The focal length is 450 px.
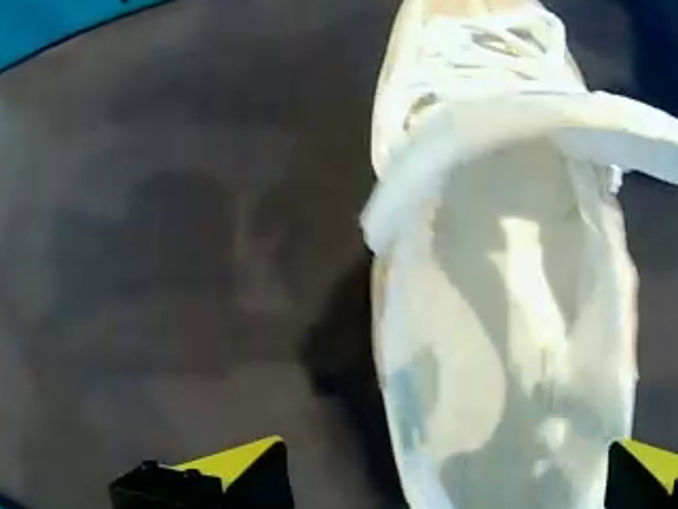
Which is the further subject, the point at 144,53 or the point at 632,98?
the point at 144,53

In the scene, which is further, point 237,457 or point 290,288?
point 290,288

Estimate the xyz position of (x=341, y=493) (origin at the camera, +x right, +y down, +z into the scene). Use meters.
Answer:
(-0.005, 0.129, 0.221)

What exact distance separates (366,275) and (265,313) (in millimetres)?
59

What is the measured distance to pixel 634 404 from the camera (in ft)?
0.630

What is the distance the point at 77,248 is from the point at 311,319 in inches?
7.14

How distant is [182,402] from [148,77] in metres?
0.214

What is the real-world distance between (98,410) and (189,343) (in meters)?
0.095

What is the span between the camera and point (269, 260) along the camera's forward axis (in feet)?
0.798

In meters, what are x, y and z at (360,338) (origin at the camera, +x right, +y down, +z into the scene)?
(0.010, 0.043, 0.228)

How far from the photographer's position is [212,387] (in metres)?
0.243

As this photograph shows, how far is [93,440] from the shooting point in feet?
0.851

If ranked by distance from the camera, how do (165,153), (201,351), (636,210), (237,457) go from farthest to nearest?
(165,153), (201,351), (636,210), (237,457)

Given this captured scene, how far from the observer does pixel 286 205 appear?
24.5 cm

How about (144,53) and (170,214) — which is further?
(144,53)

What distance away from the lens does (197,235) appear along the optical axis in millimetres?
255

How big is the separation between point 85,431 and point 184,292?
135 millimetres

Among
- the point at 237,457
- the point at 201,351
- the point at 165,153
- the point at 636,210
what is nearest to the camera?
the point at 237,457

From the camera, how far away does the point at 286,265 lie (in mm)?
241

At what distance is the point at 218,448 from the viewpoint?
0.783 feet

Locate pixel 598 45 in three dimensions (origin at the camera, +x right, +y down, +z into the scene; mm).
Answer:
(150, -133, 219)

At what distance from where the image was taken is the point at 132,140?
0.275 metres

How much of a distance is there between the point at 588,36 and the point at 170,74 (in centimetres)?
27.2
